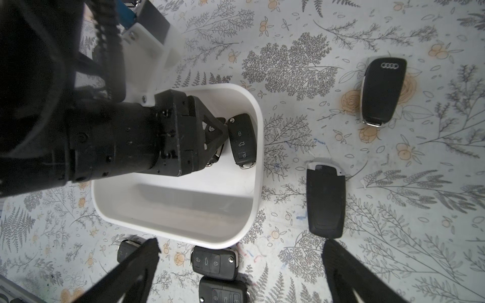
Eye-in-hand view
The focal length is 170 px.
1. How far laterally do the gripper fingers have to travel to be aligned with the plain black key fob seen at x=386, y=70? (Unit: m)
0.154 to the right
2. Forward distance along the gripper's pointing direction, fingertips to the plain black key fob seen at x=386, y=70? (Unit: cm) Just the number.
13.6
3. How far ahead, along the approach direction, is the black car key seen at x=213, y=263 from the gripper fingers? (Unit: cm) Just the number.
7.3
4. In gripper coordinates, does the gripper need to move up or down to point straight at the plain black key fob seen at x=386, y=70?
up
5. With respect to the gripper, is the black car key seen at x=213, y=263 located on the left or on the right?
left
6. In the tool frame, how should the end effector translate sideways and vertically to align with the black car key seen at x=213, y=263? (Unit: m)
0.036 to the left, 0.130 down
